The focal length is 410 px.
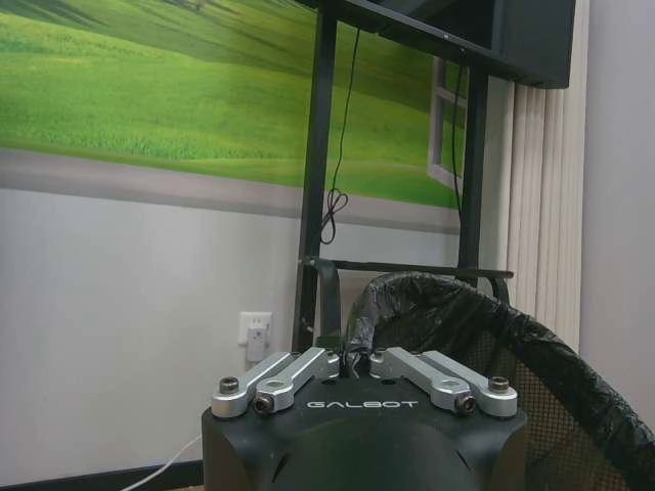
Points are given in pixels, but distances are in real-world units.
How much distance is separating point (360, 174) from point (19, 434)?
102.9 centimetres

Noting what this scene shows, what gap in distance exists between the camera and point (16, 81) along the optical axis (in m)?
0.846

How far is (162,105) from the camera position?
961 millimetres

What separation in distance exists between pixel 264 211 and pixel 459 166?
671 mm

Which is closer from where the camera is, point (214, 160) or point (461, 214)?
point (214, 160)

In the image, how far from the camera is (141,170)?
94.6cm

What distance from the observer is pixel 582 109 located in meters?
1.350

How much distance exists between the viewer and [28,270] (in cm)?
86.1

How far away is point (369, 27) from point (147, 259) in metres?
0.769

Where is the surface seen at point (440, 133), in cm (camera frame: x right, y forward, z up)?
(35.9, 129.6, 38.5)

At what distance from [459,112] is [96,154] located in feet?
3.510

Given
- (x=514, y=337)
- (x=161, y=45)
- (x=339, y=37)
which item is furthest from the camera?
(x=339, y=37)

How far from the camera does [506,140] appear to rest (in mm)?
1229

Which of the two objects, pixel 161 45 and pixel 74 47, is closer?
pixel 74 47

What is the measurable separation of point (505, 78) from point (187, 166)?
3.056ft

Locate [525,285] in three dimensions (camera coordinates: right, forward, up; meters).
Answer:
(0.610, 1.249, -0.104)

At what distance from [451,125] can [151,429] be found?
4.039 feet

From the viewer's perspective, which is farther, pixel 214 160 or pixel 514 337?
pixel 214 160

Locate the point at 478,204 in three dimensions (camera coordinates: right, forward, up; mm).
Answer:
(446, 1203, 145)

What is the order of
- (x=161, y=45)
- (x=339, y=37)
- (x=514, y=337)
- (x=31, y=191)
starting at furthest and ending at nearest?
1. (x=339, y=37)
2. (x=161, y=45)
3. (x=31, y=191)
4. (x=514, y=337)

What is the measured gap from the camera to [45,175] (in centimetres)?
86.9

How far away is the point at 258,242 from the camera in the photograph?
1.062 meters

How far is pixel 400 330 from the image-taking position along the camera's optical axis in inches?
10.47
